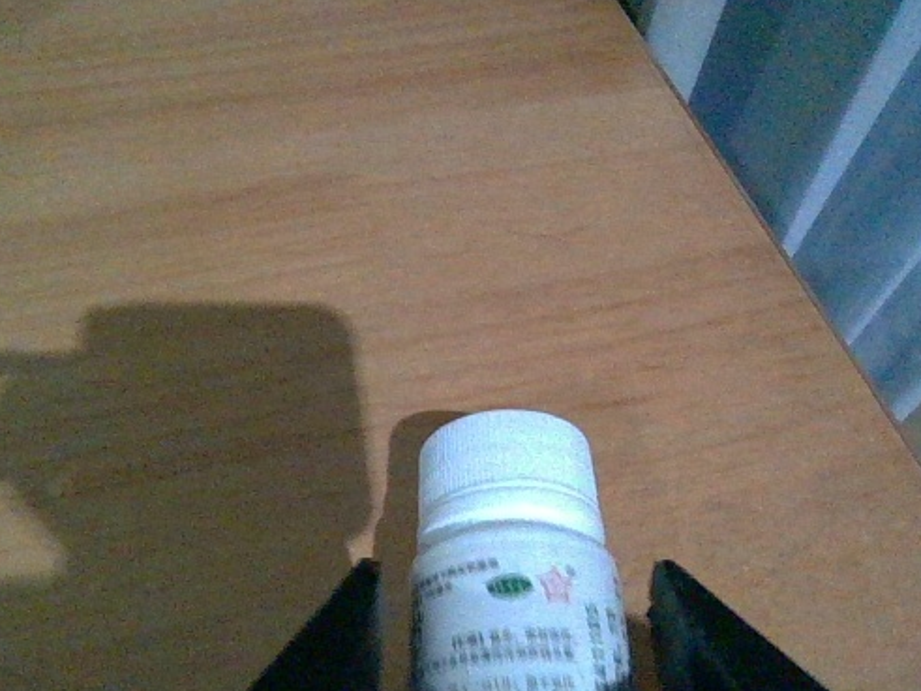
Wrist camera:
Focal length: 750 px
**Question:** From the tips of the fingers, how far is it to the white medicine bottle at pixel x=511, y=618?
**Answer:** 1.3 cm.

